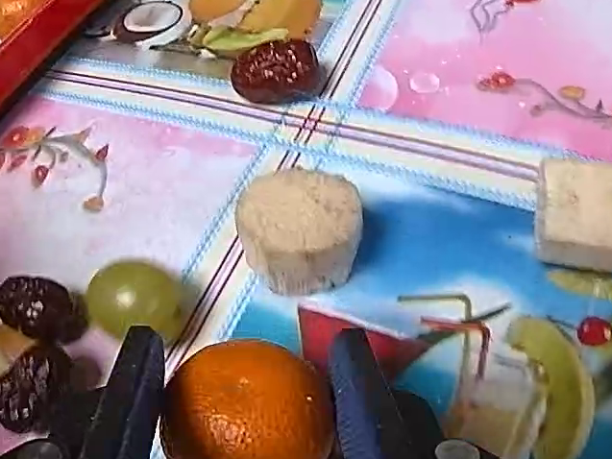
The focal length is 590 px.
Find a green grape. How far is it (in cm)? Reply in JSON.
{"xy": [128, 292], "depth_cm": 14.5}
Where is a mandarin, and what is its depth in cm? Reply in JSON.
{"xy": [245, 409], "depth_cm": 10.2}
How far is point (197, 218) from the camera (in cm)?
17.6
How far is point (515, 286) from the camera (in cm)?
13.7
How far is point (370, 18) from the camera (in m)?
0.210
